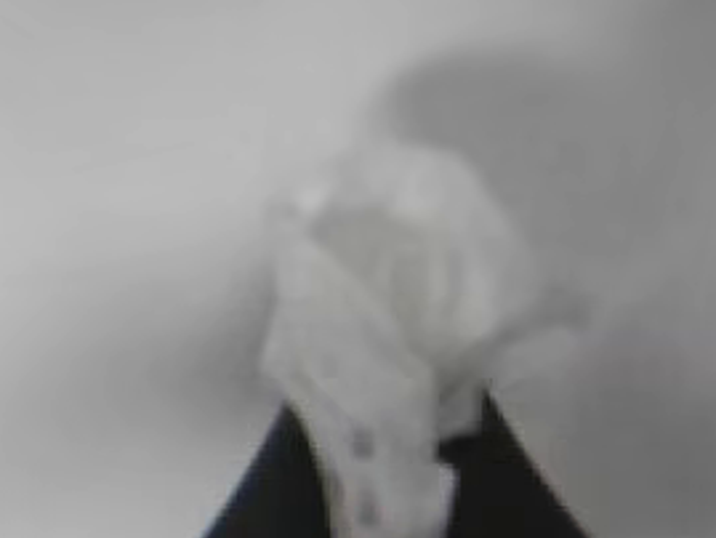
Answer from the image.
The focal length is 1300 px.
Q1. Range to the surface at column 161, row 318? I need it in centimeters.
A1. Depth: 15 cm.

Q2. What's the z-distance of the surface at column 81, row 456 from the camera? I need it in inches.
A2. Maybe 6 in.

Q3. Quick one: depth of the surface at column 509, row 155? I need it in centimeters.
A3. I'd estimate 13 cm.

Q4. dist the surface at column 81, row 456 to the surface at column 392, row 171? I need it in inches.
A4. Around 2 in.

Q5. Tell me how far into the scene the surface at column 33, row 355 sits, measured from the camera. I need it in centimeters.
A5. About 15 cm.

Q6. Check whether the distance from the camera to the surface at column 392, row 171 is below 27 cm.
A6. yep

